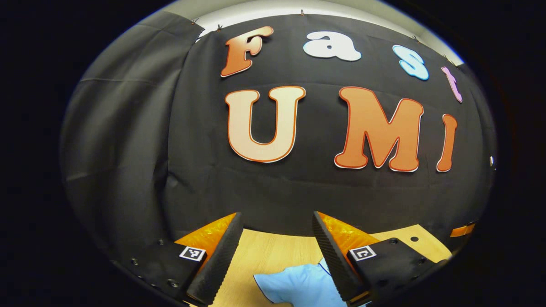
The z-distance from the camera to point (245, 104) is 55.8 cm.
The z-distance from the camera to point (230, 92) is 58.0 cm.
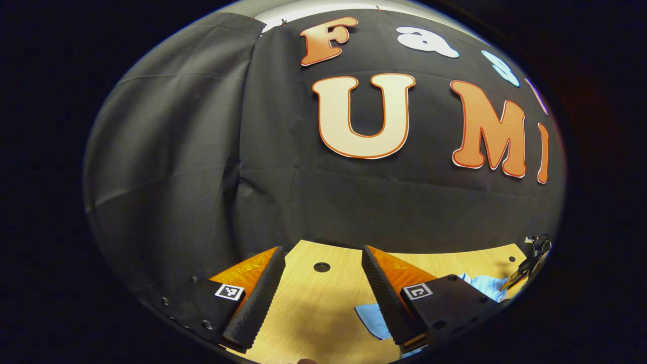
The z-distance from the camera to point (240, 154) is 50.9 cm.
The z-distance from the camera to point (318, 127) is 51.7 cm.
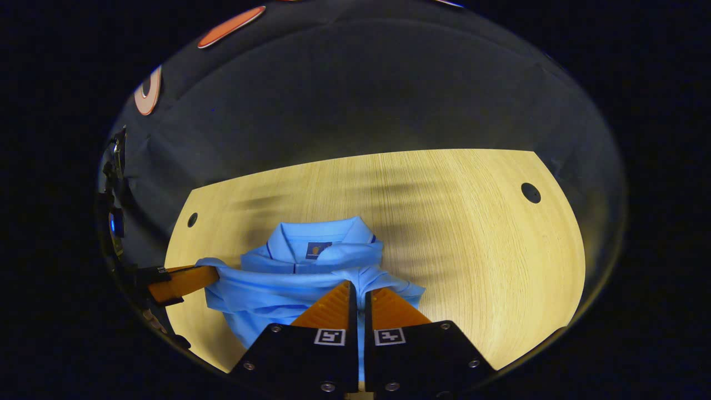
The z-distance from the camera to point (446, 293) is 18.3 cm.
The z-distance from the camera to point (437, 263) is 21.4 cm.
